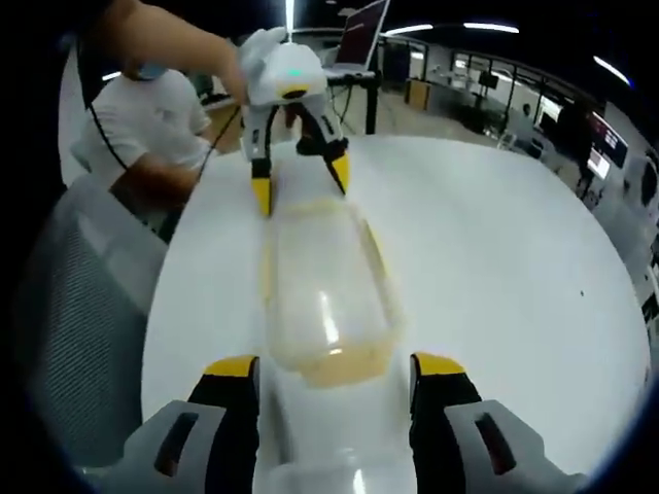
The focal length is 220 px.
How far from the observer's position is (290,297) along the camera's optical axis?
190 mm

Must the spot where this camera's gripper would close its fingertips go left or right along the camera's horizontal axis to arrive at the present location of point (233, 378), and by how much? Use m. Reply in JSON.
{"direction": "left", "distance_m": 0.057}

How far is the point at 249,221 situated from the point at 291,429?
23.1 cm

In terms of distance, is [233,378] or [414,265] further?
[414,265]

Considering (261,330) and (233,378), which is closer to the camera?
(233,378)

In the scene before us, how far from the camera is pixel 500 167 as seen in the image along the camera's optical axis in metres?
0.415

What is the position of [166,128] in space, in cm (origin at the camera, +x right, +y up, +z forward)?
(-50.0, 37.7, 42.2)

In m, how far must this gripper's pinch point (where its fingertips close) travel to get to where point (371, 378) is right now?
0.046

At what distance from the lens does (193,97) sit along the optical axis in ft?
1.665

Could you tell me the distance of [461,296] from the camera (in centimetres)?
18.7

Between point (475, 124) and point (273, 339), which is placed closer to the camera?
point (273, 339)

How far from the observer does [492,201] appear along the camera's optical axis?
0.986 ft

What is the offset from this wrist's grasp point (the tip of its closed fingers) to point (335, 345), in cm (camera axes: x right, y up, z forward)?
(-1.0, -1.7, 3.5)

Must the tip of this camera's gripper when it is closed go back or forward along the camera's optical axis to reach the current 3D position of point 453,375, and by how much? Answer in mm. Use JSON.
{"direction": "back", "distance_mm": 48}

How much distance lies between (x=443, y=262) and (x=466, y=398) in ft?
0.571

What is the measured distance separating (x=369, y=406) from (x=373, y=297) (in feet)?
0.310

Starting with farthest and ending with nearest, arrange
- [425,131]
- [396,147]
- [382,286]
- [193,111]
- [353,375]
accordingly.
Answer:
[425,131] > [193,111] > [396,147] > [382,286] > [353,375]

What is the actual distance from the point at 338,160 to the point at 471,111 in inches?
189.05

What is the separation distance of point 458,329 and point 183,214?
38.4 centimetres

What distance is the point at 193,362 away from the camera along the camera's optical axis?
0.144 m

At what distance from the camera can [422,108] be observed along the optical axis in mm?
3429

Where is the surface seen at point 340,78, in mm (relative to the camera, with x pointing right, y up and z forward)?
(16, 405, 382)

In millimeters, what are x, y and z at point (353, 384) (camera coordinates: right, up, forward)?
(15, -98, 142)

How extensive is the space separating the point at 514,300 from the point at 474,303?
6.3 cm

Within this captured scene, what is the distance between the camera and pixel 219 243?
234mm

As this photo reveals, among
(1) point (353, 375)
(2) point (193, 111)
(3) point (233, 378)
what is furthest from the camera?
(2) point (193, 111)

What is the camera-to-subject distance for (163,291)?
18.8 centimetres
